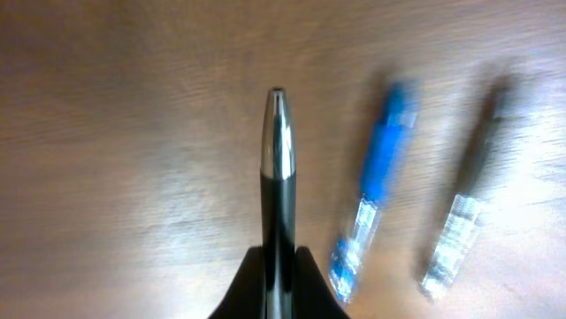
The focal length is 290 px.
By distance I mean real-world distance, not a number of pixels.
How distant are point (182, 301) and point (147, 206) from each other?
0.279 ft

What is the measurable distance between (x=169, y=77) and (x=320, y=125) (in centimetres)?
6.2

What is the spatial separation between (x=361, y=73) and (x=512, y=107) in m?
0.067

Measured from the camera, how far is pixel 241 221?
0.493 ft

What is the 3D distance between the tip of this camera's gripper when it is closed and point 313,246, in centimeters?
7.1

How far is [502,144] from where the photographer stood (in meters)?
0.128

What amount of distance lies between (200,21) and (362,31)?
56mm

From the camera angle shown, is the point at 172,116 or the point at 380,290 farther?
the point at 380,290

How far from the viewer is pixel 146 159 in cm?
12.8

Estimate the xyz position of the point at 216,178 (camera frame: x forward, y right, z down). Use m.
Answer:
(0.135, -0.032, 0.009)

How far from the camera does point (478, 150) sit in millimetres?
129

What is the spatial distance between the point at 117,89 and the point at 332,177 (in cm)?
9.8

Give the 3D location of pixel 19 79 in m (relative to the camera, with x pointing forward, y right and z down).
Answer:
(0.108, -0.100, -0.031)

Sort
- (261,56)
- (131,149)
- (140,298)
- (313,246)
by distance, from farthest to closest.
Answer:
(140,298) → (313,246) → (131,149) → (261,56)

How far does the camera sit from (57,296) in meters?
0.184

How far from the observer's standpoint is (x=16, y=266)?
0.167 m

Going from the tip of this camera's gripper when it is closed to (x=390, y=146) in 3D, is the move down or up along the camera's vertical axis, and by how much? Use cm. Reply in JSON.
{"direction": "up", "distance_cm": 3.9}

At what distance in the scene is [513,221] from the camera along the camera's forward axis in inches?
6.10

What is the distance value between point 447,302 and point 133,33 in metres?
0.241

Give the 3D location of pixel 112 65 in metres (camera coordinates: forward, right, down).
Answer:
(0.105, -0.063, -0.035)

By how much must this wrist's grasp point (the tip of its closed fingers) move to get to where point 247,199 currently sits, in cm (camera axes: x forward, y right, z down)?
(4.7, -1.7, -1.4)

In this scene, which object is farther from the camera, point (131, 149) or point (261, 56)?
point (131, 149)

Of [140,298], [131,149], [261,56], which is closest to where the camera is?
[261,56]

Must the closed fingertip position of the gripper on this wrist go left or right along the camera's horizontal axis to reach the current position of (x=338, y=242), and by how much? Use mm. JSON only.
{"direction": "right", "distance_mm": 31}

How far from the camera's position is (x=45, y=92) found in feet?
0.363

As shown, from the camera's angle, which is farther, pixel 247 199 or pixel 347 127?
pixel 247 199

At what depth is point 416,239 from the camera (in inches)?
6.35
